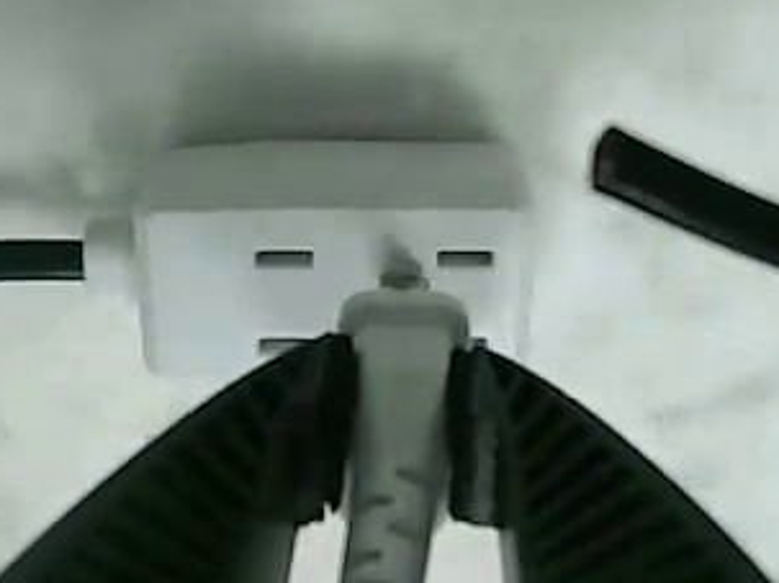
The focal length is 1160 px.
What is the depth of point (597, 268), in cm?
16.0
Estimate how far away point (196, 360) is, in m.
0.142
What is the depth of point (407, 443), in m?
0.124
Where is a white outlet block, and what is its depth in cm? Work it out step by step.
Location: (245, 247)
Edge pixels: (88, 271), (529, 241)
Apparent size = √((529 − 88)² + (271 − 241)²) = 442 px
True size ≈ 5.6 cm
Distance from the camera = focal length × true size / apparent size = 1160 × 5.6 / 442 = 14.7 cm
